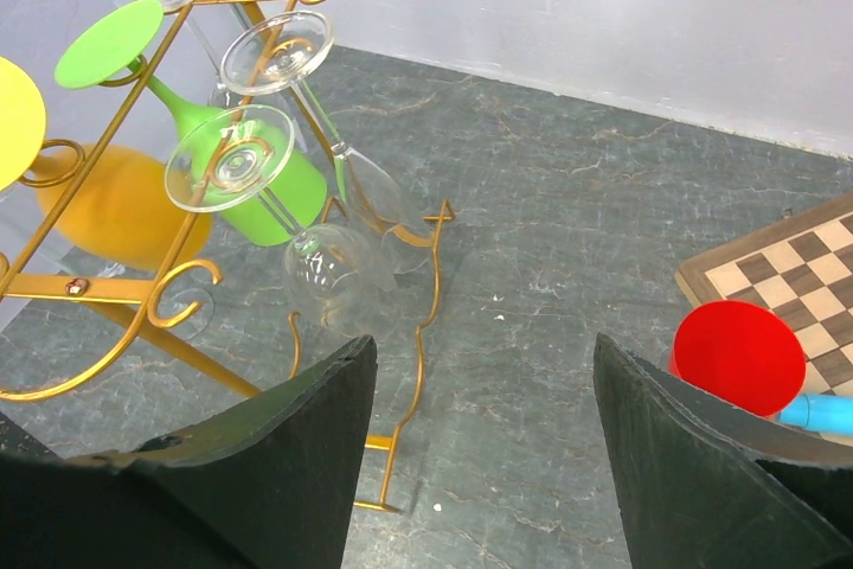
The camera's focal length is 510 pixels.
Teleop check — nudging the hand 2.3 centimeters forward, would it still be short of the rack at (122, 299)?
Yes
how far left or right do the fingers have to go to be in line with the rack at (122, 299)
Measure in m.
Left 0.163 meters
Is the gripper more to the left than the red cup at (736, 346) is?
Yes
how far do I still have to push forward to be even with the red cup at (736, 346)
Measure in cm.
12.2 centimeters
